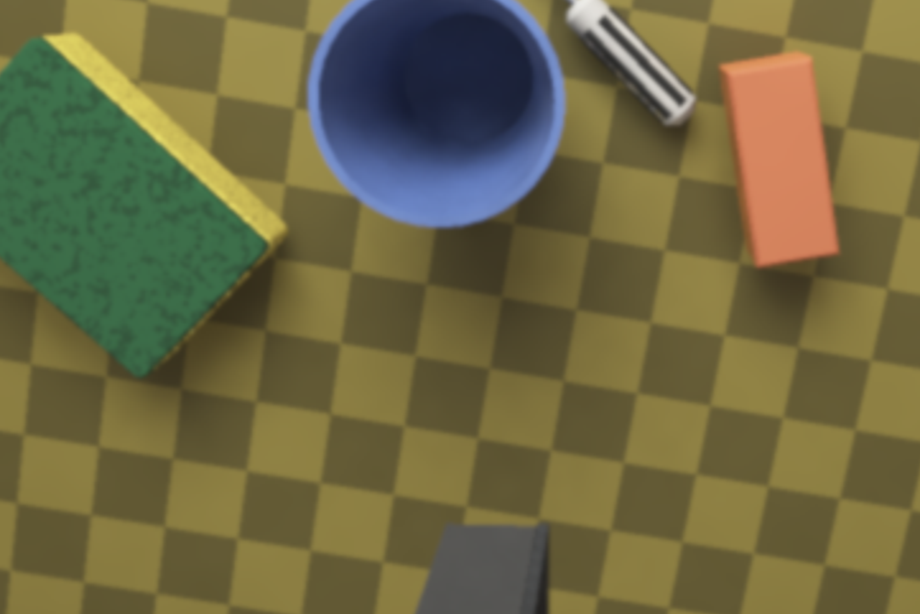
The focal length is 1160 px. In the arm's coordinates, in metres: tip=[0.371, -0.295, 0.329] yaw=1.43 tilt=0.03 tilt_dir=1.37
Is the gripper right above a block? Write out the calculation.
Block: at (778, 159)
Going straight down, the gripper lands at: (640, 140)
Error right in the picture ~ 0.048 m
Error up in the picture ~ -0.002 m
Picture right, in the arm's axes = (cos(yaw), sin(yaw)) = (cos(1.43), sin(1.43)) = (0.140, 0.990)
Picture up, in the arm's axes = (-sin(yaw), cos(yaw)) = (-0.990, 0.140)
Move = error right * picture right + error up * picture up = 0.048 * (0.140, 0.990) + (-0.002) * (-0.990, 0.140) = (0.009, 0.047) m
New position = tip + move = (0.371, -0.295) + (0.009, 0.047) = (0.380, -0.248) m
Distance to move = sqrt(0.009**2 + 0.047**2) = 0.048 m
Lined up (within 0.02 m)? 0.048 >= 0.02, so no
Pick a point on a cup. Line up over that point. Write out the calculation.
Cup: at (437, 98)
Going straight down, the gripper lands at: (640, 140)
Error right in the picture ~ -0.078 m
Error up in the picture ~ 0.015 m
Picture right, in the arm's axes = (cos(yaw), sin(yaw)) = (cos(1.43), sin(1.43)) = (0.140, 0.990)
Picture up, in the arm's axes = (-sin(yaw), cos(yaw)) = (-0.990, 0.140)
Move = error right * picture right + error up * picture up = -0.078 * (0.140, 0.990) + 0.015 * (-0.990, 0.140) = (-0.026, -0.075) m
New position = tip + move = (0.371, -0.295) + (-0.026, -0.075) = (0.345, -0.370) m
Distance to move = sqrt((-0.026)**2 + (-0.075)**2) = 0.079 m
Already lined up (within 0.02 m)? 0.079 >= 0.02, so no
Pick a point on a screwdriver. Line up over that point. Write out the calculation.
Screwdriver: at (607, 34)
Going straight down, the gripper lands at: (640, 140)
Error right in the picture ~ -0.013 m
Error up in the picture ~ 0.041 m
Picture right, in the arm's axes = (cos(yaw), sin(yaw)) = (cos(1.43), sin(1.43)) = (0.140, 0.990)
Picture up, in the arm's axes = (-sin(yaw), cos(yaw)) = (-0.990, 0.140)
Move = error right * picture right + error up * picture up = -0.013 * (0.140, 0.990) + 0.041 * (-0.990, 0.140) = (-0.042, -0.007) m
New position = tip + move = (0.371, -0.295) + (-0.042, -0.007) = (0.329, -0.302) m
Distance to move = sqrt((-0.042)**2 + (-0.007)**2) = 0.043 m
Already lined up (within 0.02 m)? 0.043 >= 0.02, so no
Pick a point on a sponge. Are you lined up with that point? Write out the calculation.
Sponge: at (98, 199)
Going straight down, the gripper lands at: (640, 140)
Error right in the picture ~ -0.195 m
Error up in the picture ~ -0.020 m
Picture right, in the arm's axes = (cos(yaw), sin(yaw)) = (cos(1.43), sin(1.43)) = (0.140, 0.990)
Picture up, in the arm's axes = (-sin(yaw), cos(yaw)) = (-0.990, 0.140)
Move = error right * picture right + error up * picture up = -0.195 * (0.140, 0.990) + (-0.020) * (-0.990, 0.140) = (-0.008, -0.196) m
New position = tip + move = (0.371, -0.295) + (-0.008, -0.196) = (0.363, -0.491) m
Distance to move = sqrt((-0.008)**2 + (-0.196)**2) = 0.196 m
Lined up (within 0.02 m)? 0.196 >= 0.02, so no
